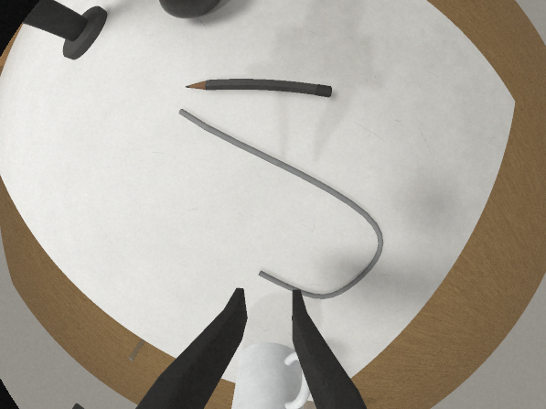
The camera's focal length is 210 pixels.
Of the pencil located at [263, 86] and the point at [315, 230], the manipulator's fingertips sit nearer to the point at [315, 230].
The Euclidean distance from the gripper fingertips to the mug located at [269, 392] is 14.4 cm.
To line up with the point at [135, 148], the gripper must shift left.
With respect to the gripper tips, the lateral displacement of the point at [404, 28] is 13.9 cm right.
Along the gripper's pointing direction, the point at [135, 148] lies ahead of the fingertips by 9.4 cm.
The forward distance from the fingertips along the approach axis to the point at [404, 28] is 10.1 cm.
